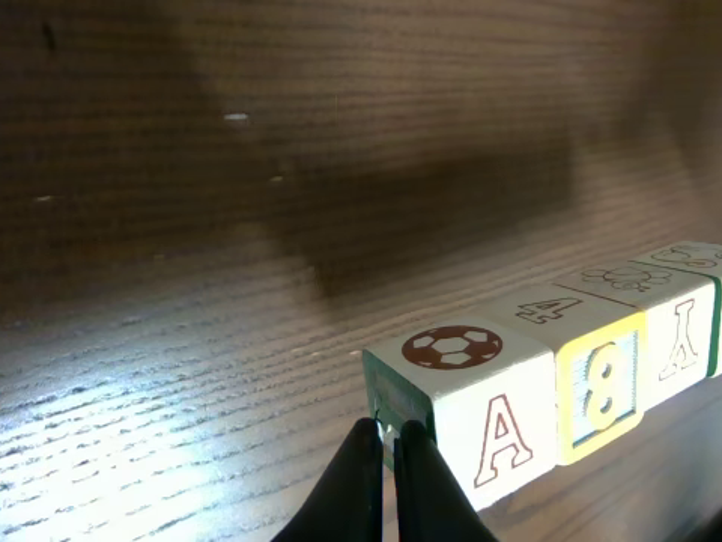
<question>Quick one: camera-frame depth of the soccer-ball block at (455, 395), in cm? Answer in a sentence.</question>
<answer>The camera is separated from the soccer-ball block at (455, 395) by 8.6 centimetres.</answer>
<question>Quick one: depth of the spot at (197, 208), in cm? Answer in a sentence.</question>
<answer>The camera is separated from the spot at (197, 208) by 12.0 centimetres.</answer>
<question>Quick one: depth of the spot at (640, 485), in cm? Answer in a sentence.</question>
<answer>The camera is separated from the spot at (640, 485) by 28.6 centimetres.</answer>
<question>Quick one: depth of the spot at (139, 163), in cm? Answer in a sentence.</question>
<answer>The camera is separated from the spot at (139, 163) by 11.1 centimetres.</answer>
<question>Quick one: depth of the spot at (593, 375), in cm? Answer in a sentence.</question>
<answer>The camera is separated from the spot at (593, 375) by 10.0 centimetres.</answer>
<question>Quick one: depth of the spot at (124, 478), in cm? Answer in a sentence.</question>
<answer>The camera is separated from the spot at (124, 478) by 12.4 centimetres.</answer>
